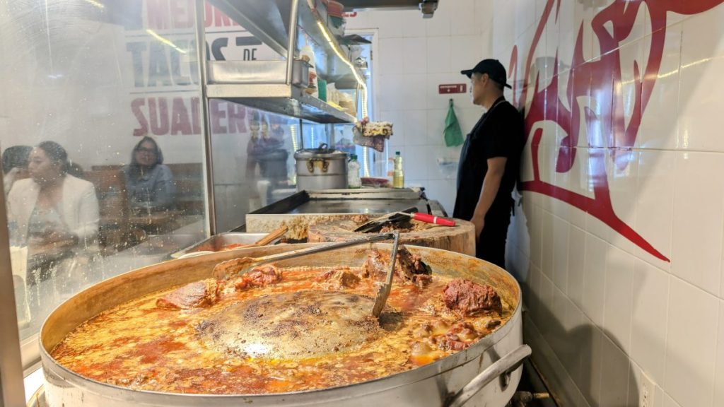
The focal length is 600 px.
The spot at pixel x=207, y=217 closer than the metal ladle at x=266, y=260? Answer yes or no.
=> no
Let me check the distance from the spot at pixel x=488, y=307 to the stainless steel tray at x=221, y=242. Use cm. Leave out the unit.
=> 100.5
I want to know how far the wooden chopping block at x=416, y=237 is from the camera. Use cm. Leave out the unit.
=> 157.0
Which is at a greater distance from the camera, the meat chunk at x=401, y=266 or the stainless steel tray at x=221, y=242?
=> stainless steel tray
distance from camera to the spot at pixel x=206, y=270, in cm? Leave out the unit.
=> 139.2
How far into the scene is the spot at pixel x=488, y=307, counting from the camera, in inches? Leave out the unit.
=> 47.2
